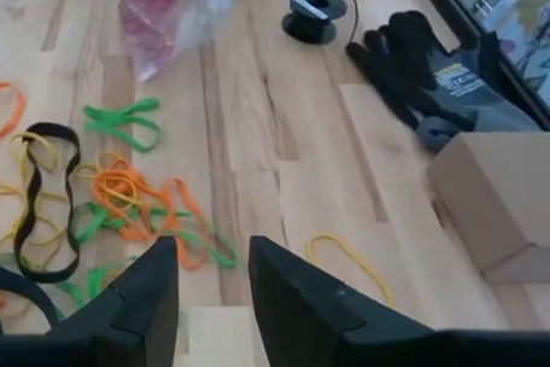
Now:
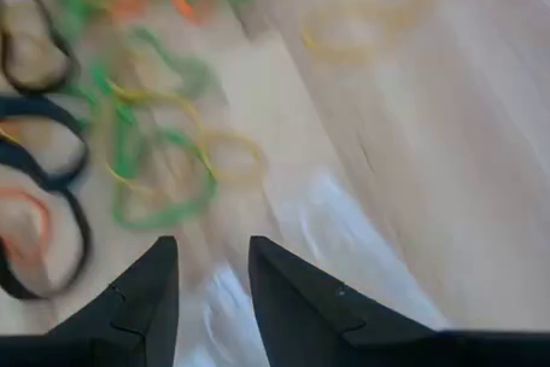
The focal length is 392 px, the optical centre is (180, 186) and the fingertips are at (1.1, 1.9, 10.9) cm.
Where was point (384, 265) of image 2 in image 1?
out of view
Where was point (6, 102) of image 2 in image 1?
[5, 272]
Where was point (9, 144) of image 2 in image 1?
out of view
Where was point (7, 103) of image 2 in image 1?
[5, 273]
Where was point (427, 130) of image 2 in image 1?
out of view
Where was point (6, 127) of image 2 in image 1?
out of view
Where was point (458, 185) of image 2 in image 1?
out of view
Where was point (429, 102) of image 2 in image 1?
out of view
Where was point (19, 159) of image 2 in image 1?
out of view
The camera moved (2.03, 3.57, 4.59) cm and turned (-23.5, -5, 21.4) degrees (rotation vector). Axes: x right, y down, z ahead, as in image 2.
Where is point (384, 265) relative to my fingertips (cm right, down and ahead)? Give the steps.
Same point in image 1: out of view, so can't triangulate
Estimated depth: about 19.7 cm
Right of the camera: about 10.4 cm
Down from the camera: about 4.0 cm
From the fingertips = (right, down, depth) - fingertips = (10.4, 4.0, 19.7) - (1.1, 1.9, 10.9) = (9.3, 2.1, 8.8) cm
Is that point where the fingertips would close? no
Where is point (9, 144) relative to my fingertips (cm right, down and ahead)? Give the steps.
Same point in image 1: out of view, so can't triangulate
Estimated depth: about 24.0 cm
Right of the camera = (x - centre x) * depth / focal length = (9 - 180) * 24.0 / 392 = -10.5 cm
Down from the camera = (y - centre y) * depth / focal length = (144 - 186) * 24.0 / 392 = -2.6 cm
From the fingertips = (right, down, depth) - fingertips = (-10.5, -2.6, 24.0) - (1.1, 1.9, 10.9) = (-11.6, -4.5, 13.1) cm
Is that point where the fingertips would close? no
